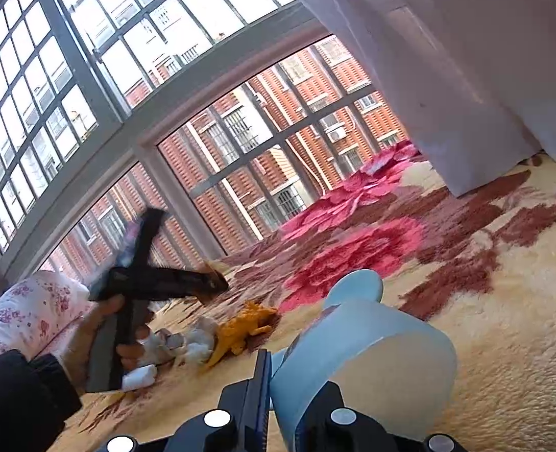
Prompt: Along the viewing direction, how far away is the point at column 164, row 77?
Options: 44.4 cm | 315.2 cm | 163.9 cm | 85.3 cm
Response: 85.3 cm

Prompt: Who's closer to the camera, the point at column 170, row 241 or the point at column 251, row 16?
Options: the point at column 251, row 16 | the point at column 170, row 241
Response: the point at column 251, row 16

Prompt: Which is farther out, the point at column 283, row 152 or the point at column 487, row 434?
Options: the point at column 283, row 152 | the point at column 487, row 434
Response: the point at column 283, row 152

Prompt: Judging from the image, how far is the point at column 237, row 115 from the point at column 251, row 16?
Options: 32.5 cm | 67.5 cm | 292.3 cm | 140.5 cm
Response: 32.5 cm

